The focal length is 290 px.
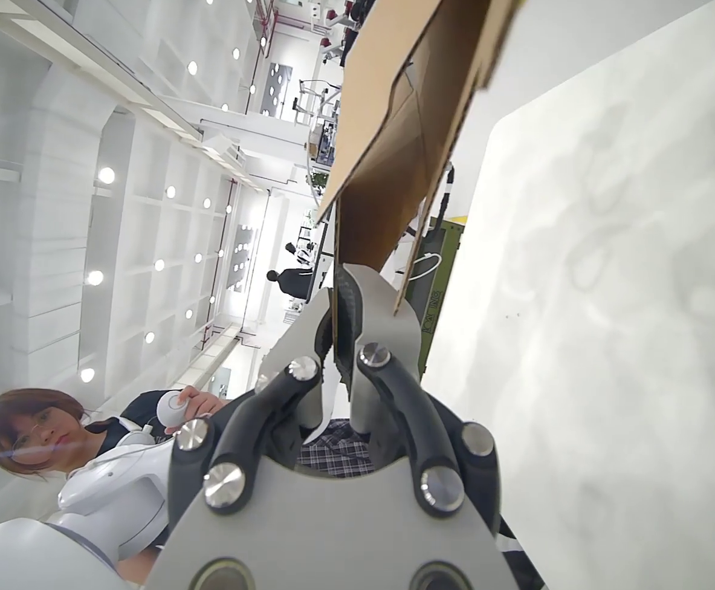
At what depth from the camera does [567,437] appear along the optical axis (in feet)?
1.04

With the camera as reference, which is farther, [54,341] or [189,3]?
[189,3]

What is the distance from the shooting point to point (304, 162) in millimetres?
5790

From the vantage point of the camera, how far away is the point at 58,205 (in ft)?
10.84

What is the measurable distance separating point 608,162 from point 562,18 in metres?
1.70

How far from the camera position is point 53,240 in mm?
3356

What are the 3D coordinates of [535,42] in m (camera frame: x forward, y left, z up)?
(1.463, -0.964, 1.362)

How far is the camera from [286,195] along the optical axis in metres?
6.78

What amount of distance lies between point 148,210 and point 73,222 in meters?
1.25

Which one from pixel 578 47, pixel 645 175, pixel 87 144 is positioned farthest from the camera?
pixel 87 144

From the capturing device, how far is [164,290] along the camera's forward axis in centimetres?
545.2

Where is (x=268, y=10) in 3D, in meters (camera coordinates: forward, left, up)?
(5.999, 2.043, 6.486)

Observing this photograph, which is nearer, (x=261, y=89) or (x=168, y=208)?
(x=168, y=208)

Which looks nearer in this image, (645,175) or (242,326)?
(645,175)

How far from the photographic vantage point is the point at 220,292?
698.1cm

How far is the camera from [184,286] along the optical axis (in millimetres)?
5960

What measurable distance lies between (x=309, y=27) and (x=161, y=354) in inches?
314.41

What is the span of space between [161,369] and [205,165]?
4.40m

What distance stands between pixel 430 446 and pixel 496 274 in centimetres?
48.7

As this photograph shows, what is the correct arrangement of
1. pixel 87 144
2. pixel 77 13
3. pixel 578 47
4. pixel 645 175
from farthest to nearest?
1. pixel 87 144
2. pixel 77 13
3. pixel 578 47
4. pixel 645 175

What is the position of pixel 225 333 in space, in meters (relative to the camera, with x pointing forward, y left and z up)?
(7.003, 3.315, -0.956)

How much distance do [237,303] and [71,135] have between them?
4.46 meters

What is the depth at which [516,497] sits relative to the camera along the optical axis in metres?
0.36
